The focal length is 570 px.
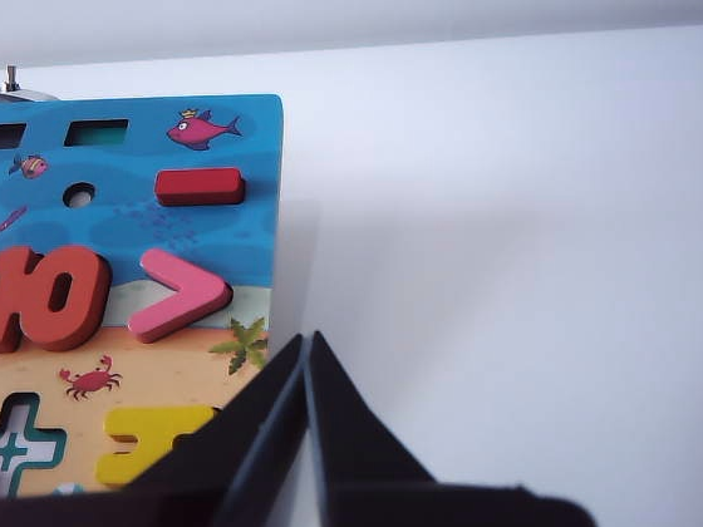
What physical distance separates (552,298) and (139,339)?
0.18m

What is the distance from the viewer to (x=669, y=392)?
23.2cm

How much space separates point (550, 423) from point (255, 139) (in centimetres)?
16.6

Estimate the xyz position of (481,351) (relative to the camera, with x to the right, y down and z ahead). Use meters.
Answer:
(0.056, 0.038, 0.247)

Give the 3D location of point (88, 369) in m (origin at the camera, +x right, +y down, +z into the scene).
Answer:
(-0.090, 0.036, 0.195)

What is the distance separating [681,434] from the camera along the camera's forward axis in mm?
219

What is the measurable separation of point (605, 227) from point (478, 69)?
0.712 feet

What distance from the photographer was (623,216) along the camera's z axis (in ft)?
1.01

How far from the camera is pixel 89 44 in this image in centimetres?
55.2

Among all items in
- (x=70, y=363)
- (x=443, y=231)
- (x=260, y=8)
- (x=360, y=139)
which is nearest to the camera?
(x=70, y=363)

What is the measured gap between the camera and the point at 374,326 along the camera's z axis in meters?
0.26

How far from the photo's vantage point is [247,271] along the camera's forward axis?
212 mm

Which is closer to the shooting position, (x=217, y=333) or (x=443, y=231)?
(x=217, y=333)

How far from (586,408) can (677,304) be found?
3.03 inches

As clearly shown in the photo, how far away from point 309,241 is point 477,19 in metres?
0.37

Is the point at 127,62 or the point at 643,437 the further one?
the point at 127,62

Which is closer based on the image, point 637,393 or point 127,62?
point 637,393

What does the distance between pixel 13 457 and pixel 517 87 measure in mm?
394

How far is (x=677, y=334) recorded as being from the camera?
0.25 metres

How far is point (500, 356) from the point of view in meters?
0.24

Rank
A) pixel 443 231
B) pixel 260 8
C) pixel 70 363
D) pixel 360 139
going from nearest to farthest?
pixel 70 363, pixel 443 231, pixel 360 139, pixel 260 8

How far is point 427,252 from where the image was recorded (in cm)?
29.3

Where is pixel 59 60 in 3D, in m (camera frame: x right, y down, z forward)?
(-0.291, -0.202, 0.562)
